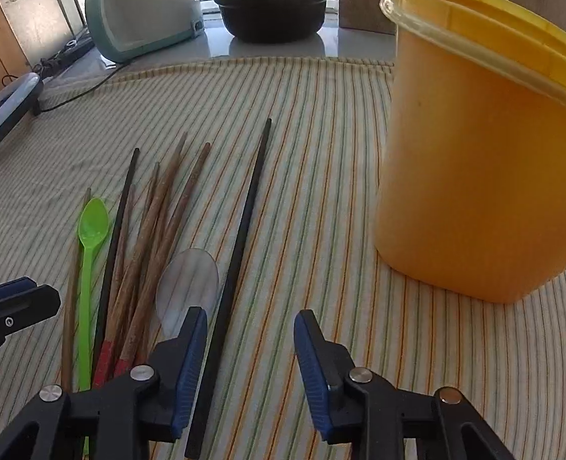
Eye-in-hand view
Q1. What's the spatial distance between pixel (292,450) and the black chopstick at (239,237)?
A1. 0.12 m

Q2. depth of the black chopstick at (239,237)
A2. 0.18 m

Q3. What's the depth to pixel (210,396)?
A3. 0.13 m

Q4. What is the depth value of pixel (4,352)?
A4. 0.13 m

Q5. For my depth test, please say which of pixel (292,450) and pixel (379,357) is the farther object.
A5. Pixel (379,357)

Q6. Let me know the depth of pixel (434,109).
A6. 0.08 m

